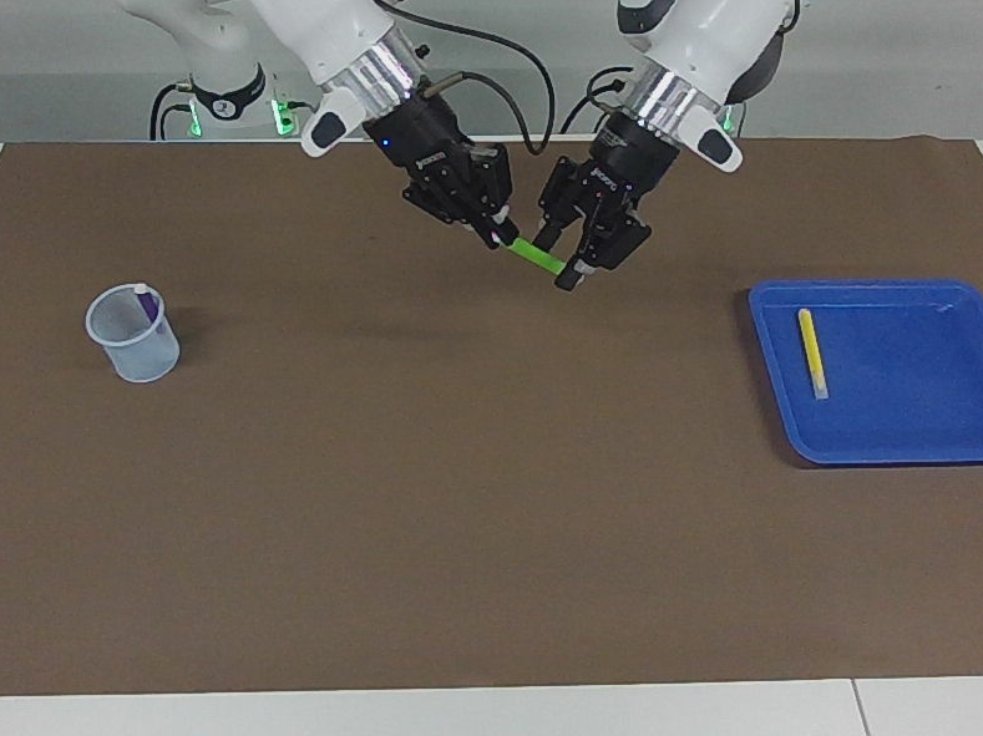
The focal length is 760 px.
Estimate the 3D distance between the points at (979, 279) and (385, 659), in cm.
96.3
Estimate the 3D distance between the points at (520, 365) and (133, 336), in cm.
49.0
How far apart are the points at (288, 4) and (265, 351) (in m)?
0.522
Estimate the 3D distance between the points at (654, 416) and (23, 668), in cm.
75.2
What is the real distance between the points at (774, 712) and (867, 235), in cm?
68.6
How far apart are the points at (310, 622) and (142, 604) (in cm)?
18.3
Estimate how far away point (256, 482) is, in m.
0.904
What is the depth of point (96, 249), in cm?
110.1
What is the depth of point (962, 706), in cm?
77.9
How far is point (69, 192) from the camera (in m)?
1.164
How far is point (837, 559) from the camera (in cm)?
86.0
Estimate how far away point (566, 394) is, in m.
0.981
